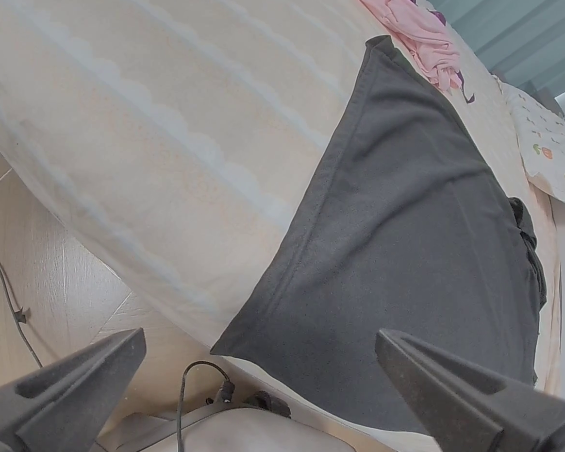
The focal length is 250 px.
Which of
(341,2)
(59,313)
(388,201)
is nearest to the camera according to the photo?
(388,201)

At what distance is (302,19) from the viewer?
23.5 centimetres

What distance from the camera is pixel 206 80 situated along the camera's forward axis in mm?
156

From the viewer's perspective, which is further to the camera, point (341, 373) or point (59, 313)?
point (59, 313)

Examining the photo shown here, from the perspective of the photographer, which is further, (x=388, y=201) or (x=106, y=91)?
(x=388, y=201)

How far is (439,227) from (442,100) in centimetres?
22.6

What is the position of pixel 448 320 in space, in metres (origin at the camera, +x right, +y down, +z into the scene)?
(0.163, 0.092, 0.216)

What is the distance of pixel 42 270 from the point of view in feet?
1.202

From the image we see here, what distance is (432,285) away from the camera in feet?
0.692

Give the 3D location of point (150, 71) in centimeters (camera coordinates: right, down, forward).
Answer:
(-8.7, -10.4, 13.6)

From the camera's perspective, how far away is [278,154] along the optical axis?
17.0 centimetres

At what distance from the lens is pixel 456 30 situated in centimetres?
104.2

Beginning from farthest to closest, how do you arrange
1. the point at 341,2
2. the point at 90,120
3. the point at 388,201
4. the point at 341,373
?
1. the point at 341,2
2. the point at 388,201
3. the point at 341,373
4. the point at 90,120

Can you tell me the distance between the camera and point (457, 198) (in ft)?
0.904

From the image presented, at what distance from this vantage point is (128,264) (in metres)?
0.141

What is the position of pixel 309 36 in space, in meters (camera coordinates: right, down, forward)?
(0.034, -0.204, 0.231)

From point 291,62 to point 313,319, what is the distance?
214 mm

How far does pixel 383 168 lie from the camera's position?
0.218 m

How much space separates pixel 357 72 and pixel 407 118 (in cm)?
7.7

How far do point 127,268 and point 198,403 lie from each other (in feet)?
1.530

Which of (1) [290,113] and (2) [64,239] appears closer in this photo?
(1) [290,113]

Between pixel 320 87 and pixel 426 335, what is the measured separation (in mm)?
241

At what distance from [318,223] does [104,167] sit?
137 mm
